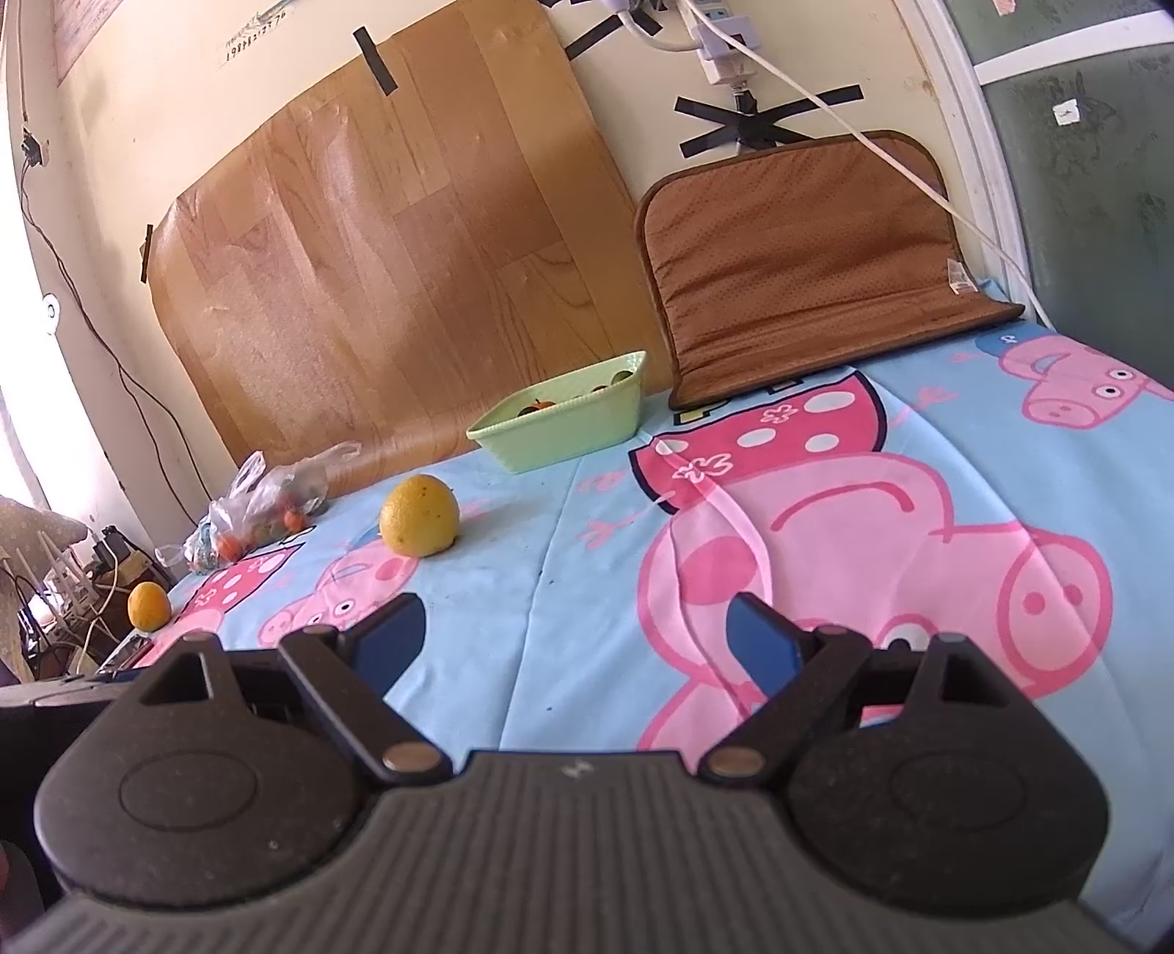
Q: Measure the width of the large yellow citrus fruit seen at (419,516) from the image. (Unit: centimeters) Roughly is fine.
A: 6 cm.
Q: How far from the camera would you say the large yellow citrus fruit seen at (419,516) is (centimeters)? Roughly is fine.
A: 39 cm.
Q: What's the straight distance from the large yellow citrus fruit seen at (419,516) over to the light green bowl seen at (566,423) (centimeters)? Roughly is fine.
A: 15 cm.
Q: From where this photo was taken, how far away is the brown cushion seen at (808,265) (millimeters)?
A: 532 mm.
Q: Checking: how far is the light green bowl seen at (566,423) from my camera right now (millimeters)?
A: 466 mm.
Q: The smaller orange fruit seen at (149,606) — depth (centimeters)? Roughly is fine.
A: 51 cm.
